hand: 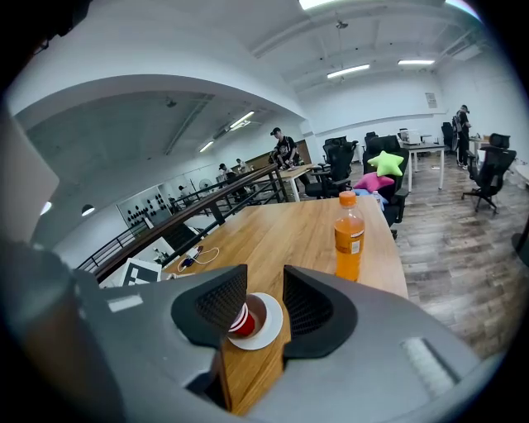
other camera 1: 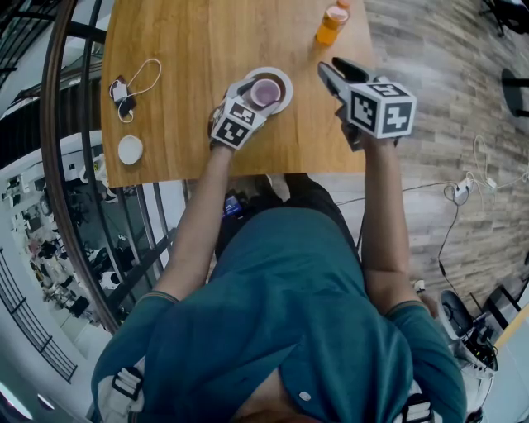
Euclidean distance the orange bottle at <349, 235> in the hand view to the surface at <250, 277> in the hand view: 1 foot.
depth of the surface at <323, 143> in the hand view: 14 feet.
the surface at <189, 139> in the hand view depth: 15 feet.
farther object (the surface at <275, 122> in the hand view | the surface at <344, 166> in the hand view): The surface at <275, 122> in the hand view.
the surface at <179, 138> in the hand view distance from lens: 13 feet.
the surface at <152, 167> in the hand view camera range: 15 feet.
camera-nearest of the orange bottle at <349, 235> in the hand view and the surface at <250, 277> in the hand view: The orange bottle at <349, 235> in the hand view.
